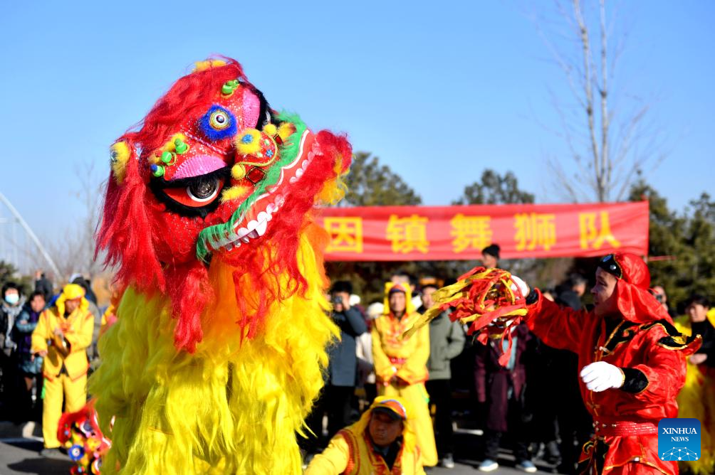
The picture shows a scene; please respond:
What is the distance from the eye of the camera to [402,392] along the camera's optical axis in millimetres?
6242

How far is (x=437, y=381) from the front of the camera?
695cm

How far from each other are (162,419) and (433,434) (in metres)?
3.77

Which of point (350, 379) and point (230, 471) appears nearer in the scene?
point (230, 471)

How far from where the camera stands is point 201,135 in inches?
121

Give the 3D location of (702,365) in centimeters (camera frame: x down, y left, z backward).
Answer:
(112, -301, -668)

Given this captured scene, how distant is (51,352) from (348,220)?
393 centimetres

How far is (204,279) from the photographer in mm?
3074

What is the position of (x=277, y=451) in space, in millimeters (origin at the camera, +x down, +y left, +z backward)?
(859, 322, -3070)

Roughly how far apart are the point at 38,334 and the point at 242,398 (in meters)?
4.77

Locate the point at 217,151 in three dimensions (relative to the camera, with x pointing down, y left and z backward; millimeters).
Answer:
(-346, 565, -3086)

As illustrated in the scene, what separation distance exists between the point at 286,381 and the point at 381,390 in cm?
327

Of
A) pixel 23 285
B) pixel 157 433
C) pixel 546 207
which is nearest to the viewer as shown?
pixel 157 433

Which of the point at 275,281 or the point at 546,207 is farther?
the point at 546,207

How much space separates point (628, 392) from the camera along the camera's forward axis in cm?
323

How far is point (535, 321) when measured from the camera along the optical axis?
381 cm

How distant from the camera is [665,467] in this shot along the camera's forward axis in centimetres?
337

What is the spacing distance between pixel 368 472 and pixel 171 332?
1945mm

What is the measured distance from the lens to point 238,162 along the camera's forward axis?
303 cm

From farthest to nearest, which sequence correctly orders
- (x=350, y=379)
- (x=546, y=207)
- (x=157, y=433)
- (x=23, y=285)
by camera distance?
(x=23, y=285) > (x=546, y=207) > (x=350, y=379) > (x=157, y=433)

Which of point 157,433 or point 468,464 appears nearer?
point 157,433

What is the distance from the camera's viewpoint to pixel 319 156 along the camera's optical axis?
10.5 ft

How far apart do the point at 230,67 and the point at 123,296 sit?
1.13 metres
